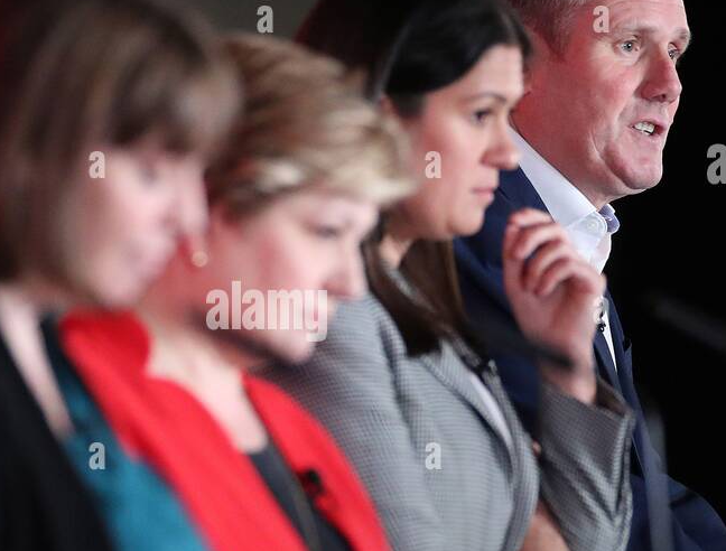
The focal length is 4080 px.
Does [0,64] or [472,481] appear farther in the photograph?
[472,481]

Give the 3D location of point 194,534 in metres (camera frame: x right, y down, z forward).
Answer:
(-0.18, 0.27, 4.26)

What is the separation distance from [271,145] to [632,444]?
1.39 metres

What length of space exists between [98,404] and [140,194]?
8.9 inches

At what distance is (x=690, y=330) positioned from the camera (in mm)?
6071

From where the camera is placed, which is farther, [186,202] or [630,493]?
[630,493]

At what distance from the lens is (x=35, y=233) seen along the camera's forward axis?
4.12 metres

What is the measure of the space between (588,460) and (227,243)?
1.01 metres

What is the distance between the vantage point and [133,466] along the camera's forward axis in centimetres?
425

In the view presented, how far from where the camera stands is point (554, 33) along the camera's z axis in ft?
19.2

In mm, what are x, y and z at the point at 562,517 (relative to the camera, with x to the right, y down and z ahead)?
(265, 322, 5420)

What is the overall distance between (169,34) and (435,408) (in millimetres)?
1016

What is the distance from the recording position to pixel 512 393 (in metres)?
5.39

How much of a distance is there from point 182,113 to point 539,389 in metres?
1.27

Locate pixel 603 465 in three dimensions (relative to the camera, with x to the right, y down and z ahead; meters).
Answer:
(0.32, 0.25, 5.45)

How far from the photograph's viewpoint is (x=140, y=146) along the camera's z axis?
421cm

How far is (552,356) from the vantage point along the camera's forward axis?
5.45 metres

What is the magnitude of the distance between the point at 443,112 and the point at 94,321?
92 cm

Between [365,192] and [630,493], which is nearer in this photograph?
[365,192]

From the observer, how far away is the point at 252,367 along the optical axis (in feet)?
15.5

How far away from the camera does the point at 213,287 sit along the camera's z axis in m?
4.58
